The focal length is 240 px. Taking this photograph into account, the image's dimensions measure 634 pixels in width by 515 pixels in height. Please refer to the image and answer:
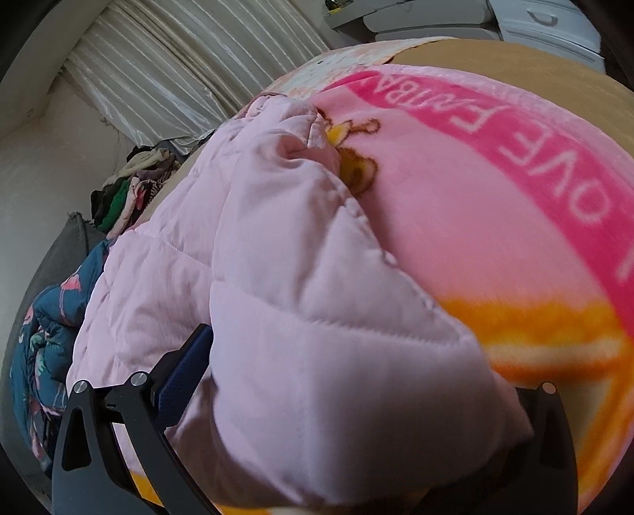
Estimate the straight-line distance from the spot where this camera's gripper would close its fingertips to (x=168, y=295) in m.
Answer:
0.099

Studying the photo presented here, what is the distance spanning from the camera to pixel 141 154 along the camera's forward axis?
1684mm

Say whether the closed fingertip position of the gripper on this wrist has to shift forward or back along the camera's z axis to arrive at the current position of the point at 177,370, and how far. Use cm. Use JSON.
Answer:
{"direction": "back", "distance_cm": 5.4}

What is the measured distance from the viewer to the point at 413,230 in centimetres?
13.0

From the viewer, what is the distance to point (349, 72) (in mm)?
393

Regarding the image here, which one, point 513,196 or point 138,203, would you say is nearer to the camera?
point 513,196

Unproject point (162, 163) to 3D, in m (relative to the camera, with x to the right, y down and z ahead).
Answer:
(-1.343, -0.848, 1.705)

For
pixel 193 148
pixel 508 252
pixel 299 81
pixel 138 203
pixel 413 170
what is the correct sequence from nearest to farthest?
pixel 508 252 < pixel 413 170 < pixel 299 81 < pixel 138 203 < pixel 193 148

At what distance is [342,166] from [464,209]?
0.122 metres

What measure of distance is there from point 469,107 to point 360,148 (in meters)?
0.109

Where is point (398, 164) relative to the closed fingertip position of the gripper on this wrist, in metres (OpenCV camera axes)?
(0.060, -0.108, 0.034)

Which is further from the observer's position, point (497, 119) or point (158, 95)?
point (158, 95)

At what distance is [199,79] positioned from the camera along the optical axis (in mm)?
1536

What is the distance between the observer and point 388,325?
0.073m

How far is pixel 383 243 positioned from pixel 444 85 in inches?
7.96

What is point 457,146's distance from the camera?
0.138m

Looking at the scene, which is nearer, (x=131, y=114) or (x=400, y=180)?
(x=400, y=180)

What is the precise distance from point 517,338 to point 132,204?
2032 mm

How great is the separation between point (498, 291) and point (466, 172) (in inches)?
3.14

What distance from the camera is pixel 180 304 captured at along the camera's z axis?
13.7 cm

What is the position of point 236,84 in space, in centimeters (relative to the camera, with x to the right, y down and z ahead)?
(-72.3, -160.5, 171.5)

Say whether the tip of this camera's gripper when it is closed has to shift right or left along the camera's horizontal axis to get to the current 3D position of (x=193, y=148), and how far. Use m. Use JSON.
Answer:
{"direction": "left", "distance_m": 1.160}

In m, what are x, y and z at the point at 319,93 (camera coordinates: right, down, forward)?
(0.005, -0.240, 0.291)

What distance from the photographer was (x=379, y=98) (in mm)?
227

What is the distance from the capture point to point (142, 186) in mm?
1500

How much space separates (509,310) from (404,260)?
6.2 centimetres

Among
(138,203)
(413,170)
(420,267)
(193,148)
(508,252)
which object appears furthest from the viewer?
(193,148)
